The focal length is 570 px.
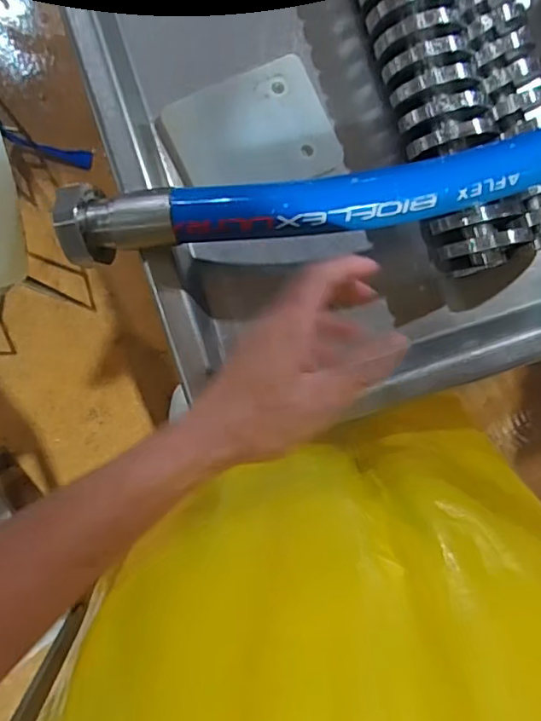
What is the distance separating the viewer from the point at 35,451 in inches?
51.03

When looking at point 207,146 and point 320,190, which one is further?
point 207,146

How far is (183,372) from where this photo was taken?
1.655 ft

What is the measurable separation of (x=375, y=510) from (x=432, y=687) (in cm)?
18.3

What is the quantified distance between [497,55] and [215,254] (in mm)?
303

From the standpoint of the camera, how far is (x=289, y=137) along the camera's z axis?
53.3 centimetres

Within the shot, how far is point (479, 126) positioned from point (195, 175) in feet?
0.832

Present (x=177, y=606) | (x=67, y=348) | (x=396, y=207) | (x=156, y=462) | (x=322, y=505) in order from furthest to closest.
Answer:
(x=67, y=348) → (x=396, y=207) → (x=322, y=505) → (x=156, y=462) → (x=177, y=606)

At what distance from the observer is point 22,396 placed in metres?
1.282

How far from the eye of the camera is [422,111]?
1.628 feet

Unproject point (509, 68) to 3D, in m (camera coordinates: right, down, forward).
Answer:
(0.212, -0.259, 0.502)

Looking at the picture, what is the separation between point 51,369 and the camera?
1.290m

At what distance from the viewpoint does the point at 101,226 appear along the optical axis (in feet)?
1.485

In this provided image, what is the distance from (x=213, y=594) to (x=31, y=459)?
1.134 meters

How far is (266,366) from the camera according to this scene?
0.344 m

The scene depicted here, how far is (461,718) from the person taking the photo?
0.625 ft

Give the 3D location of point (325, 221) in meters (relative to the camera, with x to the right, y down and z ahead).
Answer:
(0.042, -0.108, 0.437)

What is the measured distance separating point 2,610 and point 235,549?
0.132 m

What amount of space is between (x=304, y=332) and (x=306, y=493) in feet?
0.422

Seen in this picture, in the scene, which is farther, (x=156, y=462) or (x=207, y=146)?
(x=207, y=146)

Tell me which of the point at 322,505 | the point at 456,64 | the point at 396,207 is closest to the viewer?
the point at 322,505

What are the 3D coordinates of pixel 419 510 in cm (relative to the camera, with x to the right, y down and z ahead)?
(10.2, 10.3, 38.8)

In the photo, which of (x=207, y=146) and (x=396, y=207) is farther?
(x=207, y=146)
